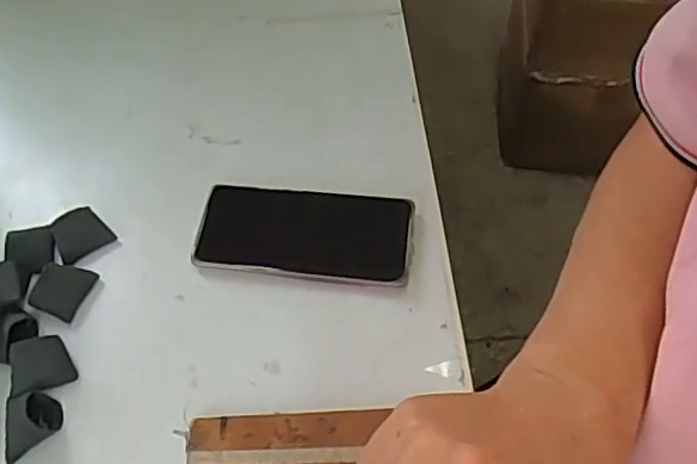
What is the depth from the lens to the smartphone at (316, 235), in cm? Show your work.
Opposite edges: (199, 227), (410, 243)
Actual span across the line of sight ≈ 16.2 cm
Span in the image = √((410 - 199)² + (243 - 227)²) = 212 px
Focal length ≈ 670 px
Distance from the camera = focal length × actual span / span in the image = 670 × 16.2 / 212 = 51.2 cm
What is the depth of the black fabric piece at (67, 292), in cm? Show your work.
Opposite edges: (75, 266), (50, 315)
Actual span across the line of sight ≈ 4.1 cm
Span in the image = √((75 - 50)² + (315 - 266)²) = 55 px
Distance from the camera = focal length × actual span / span in the image = 670 × 4.1 / 55 = 49.9 cm
